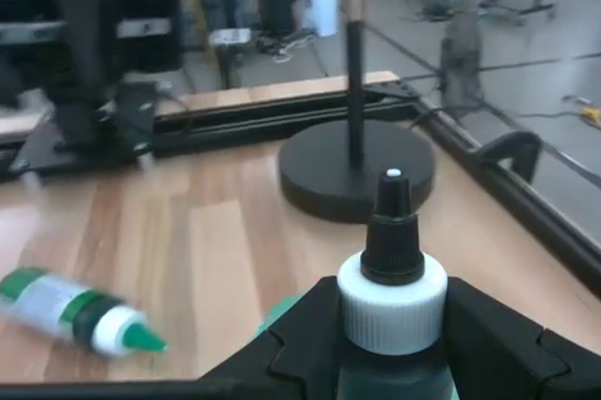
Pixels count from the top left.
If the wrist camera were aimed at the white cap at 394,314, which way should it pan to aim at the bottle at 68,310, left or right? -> left
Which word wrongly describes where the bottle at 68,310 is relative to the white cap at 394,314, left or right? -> right
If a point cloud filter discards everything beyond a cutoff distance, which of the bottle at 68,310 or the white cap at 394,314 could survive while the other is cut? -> the white cap
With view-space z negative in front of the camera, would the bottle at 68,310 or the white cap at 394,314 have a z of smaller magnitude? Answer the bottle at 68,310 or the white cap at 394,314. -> the white cap
